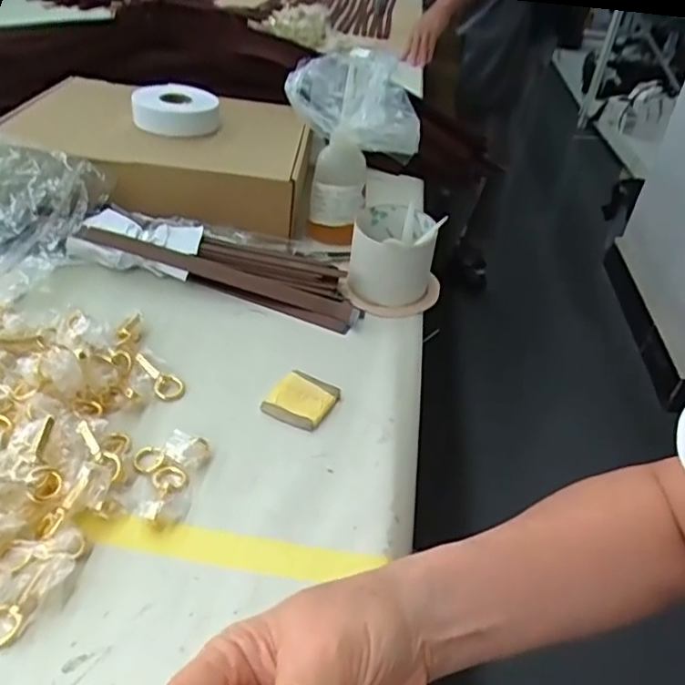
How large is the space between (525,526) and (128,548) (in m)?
0.233

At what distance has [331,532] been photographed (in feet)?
1.321

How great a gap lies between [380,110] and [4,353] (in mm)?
388

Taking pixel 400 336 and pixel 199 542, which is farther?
pixel 400 336

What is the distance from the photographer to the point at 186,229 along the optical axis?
617 mm

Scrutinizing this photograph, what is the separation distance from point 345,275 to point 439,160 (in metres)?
0.437

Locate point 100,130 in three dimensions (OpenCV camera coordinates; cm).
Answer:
(-27.9, -24.5, 72.7)

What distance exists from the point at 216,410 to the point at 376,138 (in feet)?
1.041

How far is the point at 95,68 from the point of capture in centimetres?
83.0

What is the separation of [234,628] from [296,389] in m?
0.258

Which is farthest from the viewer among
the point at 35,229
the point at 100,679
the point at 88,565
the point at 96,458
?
the point at 35,229

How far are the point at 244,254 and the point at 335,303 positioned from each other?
0.340 feet

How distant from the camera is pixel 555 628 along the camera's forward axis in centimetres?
32.6

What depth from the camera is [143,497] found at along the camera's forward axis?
410 millimetres

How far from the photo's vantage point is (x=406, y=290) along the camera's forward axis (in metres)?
0.616

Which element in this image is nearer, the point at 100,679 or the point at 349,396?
the point at 100,679

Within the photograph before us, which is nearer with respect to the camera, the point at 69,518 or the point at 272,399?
the point at 69,518

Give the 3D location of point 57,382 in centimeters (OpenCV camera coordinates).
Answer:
(-20.0, 2.8, 44.2)

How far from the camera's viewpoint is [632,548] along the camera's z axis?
0.340 metres

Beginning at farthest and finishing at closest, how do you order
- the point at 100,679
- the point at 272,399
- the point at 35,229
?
1. the point at 35,229
2. the point at 272,399
3. the point at 100,679

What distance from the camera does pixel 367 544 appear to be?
39.5cm

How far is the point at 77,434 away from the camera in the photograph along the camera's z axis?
41.3 centimetres

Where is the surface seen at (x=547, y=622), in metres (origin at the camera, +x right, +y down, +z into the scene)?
(0.105, 0.144, 0.323)
